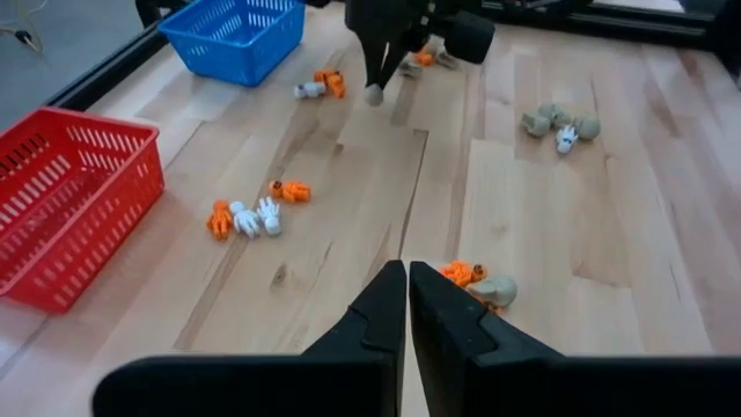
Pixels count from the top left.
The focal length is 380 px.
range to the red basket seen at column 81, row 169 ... 0.334 m
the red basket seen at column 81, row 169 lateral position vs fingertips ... left: 0.274 m
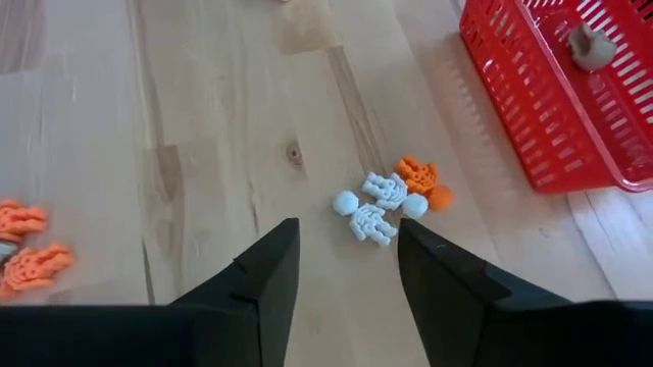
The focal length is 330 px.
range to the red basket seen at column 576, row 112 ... 0.144 m
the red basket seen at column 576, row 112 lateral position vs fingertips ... right: 0.101 m
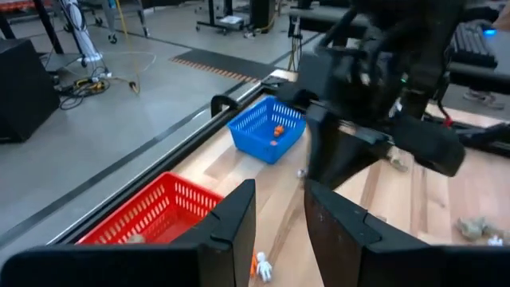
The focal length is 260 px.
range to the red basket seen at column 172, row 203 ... 0.397 m
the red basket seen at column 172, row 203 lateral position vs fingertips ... left: 0.142 m
